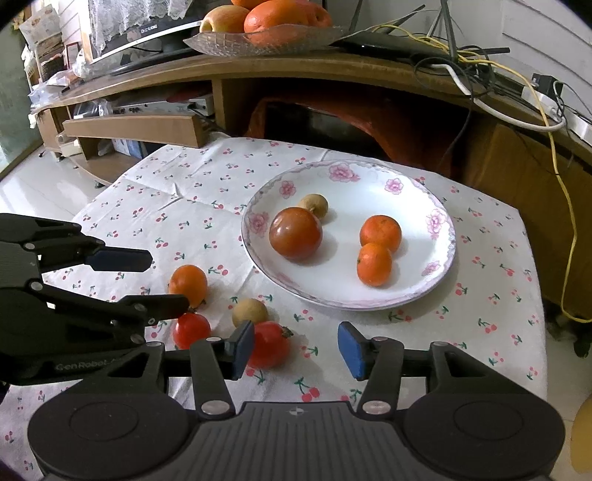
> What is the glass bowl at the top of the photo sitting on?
The glass bowl is sitting on top of the curved wooden furniture.
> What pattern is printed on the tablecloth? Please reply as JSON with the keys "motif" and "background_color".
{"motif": "small red cherries with green leaves", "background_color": "white"}
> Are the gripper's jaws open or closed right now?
The gripper is open, with a wide gap between its two jaws.
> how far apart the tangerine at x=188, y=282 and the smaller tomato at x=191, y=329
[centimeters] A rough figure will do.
Roughly 5 centimetres.
